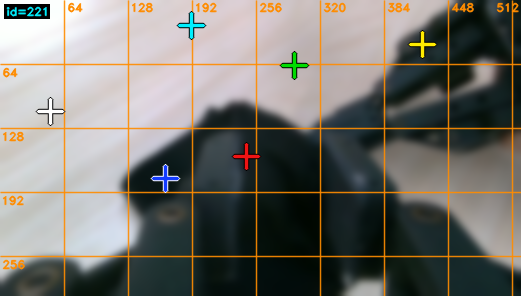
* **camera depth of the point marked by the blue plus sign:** 156 mm.
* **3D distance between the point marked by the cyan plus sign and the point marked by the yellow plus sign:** 136 mm.
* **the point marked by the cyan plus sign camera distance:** 216 mm.
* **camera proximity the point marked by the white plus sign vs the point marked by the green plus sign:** The point marked by the white plus sign.
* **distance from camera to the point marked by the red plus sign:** 130 mm.
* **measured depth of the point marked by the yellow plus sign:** 161 mm.
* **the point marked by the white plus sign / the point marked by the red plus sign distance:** 111 mm.
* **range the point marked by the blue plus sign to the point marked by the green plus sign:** 117 mm.
